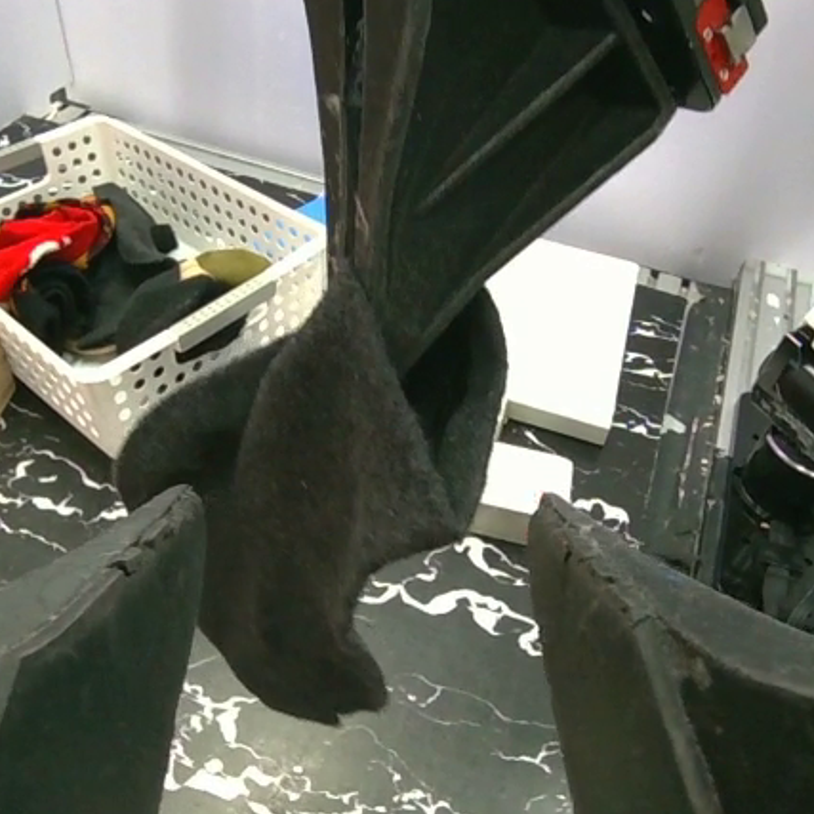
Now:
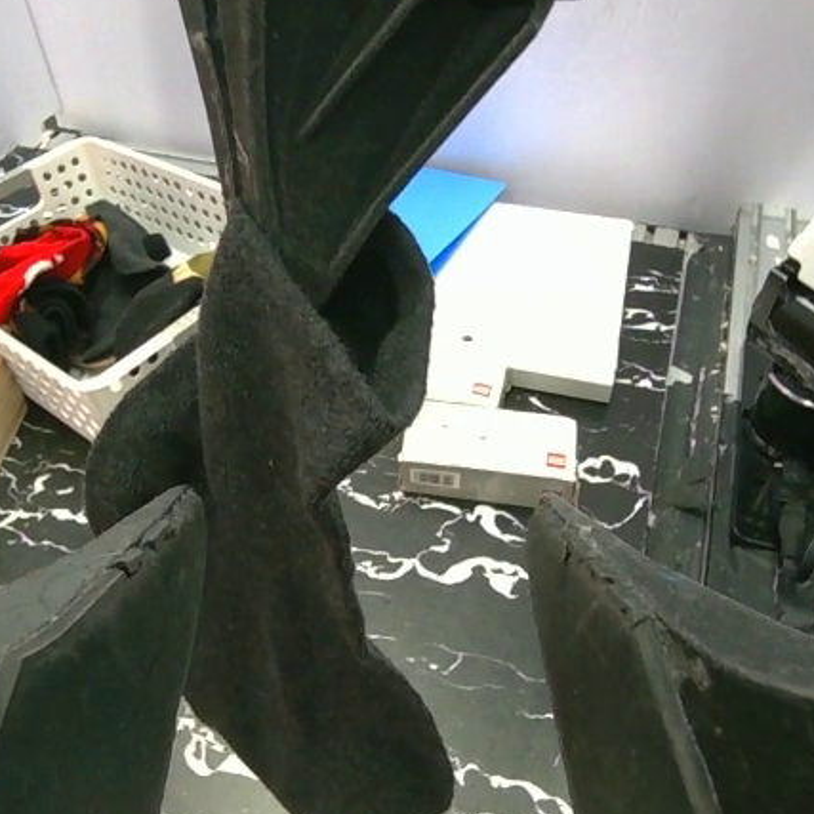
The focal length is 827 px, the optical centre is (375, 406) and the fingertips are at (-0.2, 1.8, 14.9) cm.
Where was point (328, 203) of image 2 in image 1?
[432, 274]
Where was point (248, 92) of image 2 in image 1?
[382, 166]
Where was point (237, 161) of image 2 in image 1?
[354, 226]
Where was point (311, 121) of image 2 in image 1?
[433, 196]
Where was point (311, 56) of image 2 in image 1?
[443, 134]
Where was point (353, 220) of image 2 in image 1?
[452, 291]
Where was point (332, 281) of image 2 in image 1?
[422, 347]
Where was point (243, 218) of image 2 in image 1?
[353, 284]
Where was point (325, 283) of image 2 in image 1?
[415, 348]
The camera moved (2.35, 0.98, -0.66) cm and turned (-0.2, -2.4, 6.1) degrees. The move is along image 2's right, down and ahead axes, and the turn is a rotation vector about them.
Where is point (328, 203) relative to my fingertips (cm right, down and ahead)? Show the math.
Match in image 1: (432, 274)
Lens distortion: small
With the camera's turn undone = (432, 274) rotated by (0.2, 2.4, -6.1) degrees = (452, 263)
Shift in x = 452 − 328 = 124 px
Pixels from centre = 452 − 375 = 77 px
Depth = (focal length × move right − pixels from centre × move ahead) / shift = (827 × 2.35 − 77 × (-0.66)) / 124 = (1943.45 − (-50.82)) / 124 = 1994.27 / 124 = 16.1 cm
Right of the camera = (x − centre x) × depth / focal length = (328 − 375) × 16.1 / 827 = -0.9 cm
Down from the camera = (y − centre y) × depth / focal length = (203 − 406) × 16.1 / 827 = -4.0 cm
Offset = (right, down, depth) − fingertips = (-0.9, -4.0, 16.1) − (-0.2, 1.8, 14.9) = (-0.7, -5.8, 1.2) cm
If I closed now, would that point be between the fingertips? no
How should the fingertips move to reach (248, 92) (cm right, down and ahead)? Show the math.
Match in image 1: (382, 166)
Lens distortion: small
With the camera's turn undone = (382, 166) rotated by (0.2, 2.4, -6.1) degrees = (391, 162)
Shift in x = 391 − 248 = 143 px
Pixels from centre = 391 − 375 = 16 px
Depth = (focal length × move right − pixels from centre × move ahead) / shift = (827 × 2.35 − 16 × (-0.66)) / 143 = (1943.45 − (-10.56)) / 143 = 1954.01 / 143 = 13.7 cm
Right of the camera = (x − centre x) × depth / focal length = (248 − 375) × 13.7 / 827 = -2.1 cm
Down from the camera = (y − centre y) × depth / focal length = (92 − 406) × 13.7 / 827 = -5.2 cm
Offset = (right, down, depth) − fingertips = (-2.1, -5.2, 13.7) − (-0.2, 1.8, 14.9) = (-1.9, -7.0, -1.2) cm
If I closed now, would that point be between the fingertips? no
